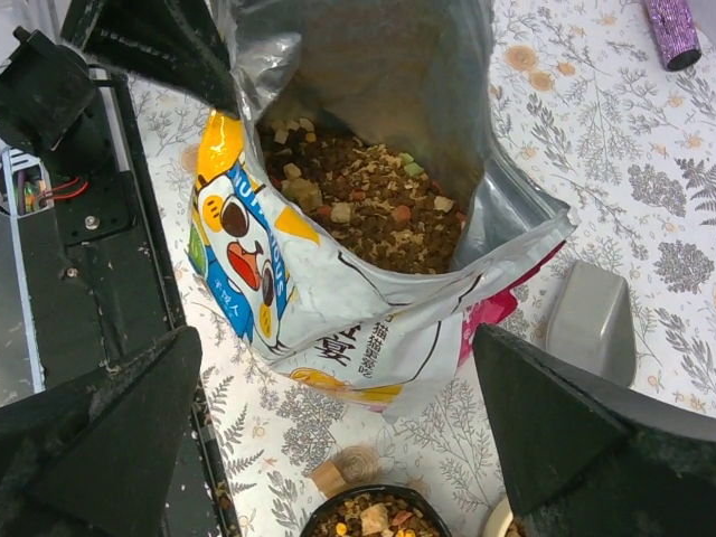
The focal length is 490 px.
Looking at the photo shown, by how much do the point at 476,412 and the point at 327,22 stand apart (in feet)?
1.123

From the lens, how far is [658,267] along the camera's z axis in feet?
1.663

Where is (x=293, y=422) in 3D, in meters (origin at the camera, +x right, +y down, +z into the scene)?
(-0.058, 0.139, 0.432)

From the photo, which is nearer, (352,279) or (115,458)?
(115,458)

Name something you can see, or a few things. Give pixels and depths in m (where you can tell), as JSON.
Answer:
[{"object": "black bowl", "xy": [318, 517]}, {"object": "grey scoop", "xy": [592, 319], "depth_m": 0.471}, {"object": "small wooden block", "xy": [330, 478], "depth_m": 0.378}, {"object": "bag", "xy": [330, 291], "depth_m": 0.221}]

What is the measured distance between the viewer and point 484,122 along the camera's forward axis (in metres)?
0.229

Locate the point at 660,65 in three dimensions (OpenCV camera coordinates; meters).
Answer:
(0.372, -0.250, 0.608)

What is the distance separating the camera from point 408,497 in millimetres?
353

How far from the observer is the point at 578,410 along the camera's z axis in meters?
0.086

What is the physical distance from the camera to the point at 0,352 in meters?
0.435

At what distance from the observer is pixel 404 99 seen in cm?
34.5

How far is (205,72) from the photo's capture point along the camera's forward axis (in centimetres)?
23.1

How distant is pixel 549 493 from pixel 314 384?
0.752ft

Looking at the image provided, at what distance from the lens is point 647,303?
19.35 inches

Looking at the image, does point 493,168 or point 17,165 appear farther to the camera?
point 17,165

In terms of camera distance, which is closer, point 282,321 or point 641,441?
point 641,441

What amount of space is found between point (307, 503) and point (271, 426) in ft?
0.235

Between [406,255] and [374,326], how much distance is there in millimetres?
93
